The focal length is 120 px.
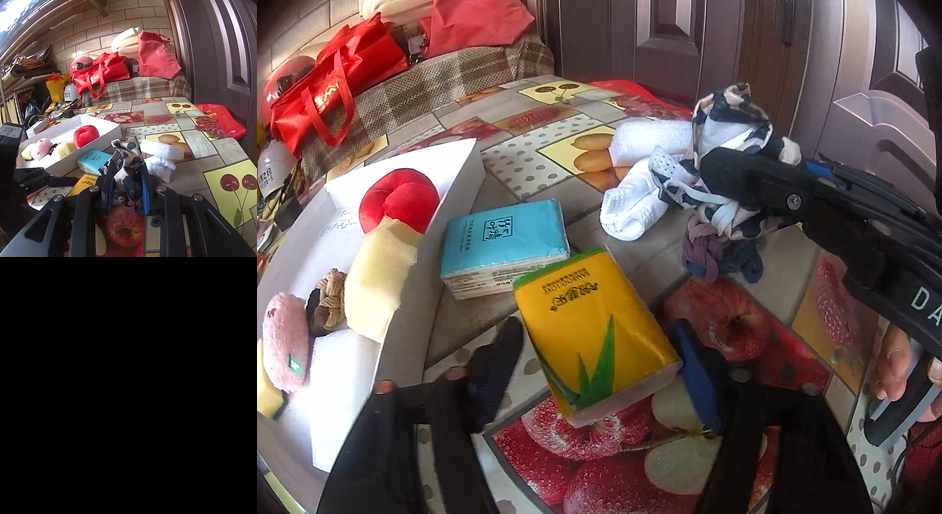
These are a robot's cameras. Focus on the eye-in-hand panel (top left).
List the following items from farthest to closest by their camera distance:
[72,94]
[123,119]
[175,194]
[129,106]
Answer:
1. [72,94]
2. [129,106]
3. [123,119]
4. [175,194]

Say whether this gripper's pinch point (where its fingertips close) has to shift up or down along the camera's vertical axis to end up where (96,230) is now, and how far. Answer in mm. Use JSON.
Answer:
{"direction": "down", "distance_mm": 92}

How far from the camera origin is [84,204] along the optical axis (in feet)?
0.197

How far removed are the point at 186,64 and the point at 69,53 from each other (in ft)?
3.600

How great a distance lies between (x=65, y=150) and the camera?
212 mm

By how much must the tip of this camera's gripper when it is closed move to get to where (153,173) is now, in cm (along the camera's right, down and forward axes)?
(3.6, 2.3, 4.3)

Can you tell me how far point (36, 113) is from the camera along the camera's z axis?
2.982ft

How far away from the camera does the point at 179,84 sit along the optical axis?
643 mm

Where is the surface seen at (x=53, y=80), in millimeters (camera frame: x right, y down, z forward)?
(-644, -423, 853)

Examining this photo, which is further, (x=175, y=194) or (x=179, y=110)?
(x=179, y=110)

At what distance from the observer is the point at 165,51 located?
0.612m

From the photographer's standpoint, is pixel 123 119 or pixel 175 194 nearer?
pixel 175 194

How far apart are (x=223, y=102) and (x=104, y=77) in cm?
76.4

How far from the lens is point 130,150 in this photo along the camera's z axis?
0.107 metres

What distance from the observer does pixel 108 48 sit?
0.939 m

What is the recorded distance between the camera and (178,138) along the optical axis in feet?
0.939

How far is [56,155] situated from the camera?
8.17 inches

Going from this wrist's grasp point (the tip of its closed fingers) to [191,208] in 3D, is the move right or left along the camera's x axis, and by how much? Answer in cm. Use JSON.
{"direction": "right", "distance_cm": 4.0}

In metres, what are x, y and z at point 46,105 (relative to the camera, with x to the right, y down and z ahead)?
(-0.768, -0.222, 0.946)

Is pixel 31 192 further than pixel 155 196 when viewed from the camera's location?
Yes

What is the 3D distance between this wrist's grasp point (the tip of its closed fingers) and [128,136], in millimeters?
215

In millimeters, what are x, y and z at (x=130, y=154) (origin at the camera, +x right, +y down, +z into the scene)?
(2, 22, 101)

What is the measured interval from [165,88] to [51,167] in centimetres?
68.1

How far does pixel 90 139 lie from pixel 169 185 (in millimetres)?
202

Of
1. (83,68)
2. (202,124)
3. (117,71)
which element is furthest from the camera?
(83,68)

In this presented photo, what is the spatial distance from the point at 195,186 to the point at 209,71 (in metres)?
0.743

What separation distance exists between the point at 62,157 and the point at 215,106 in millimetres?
792
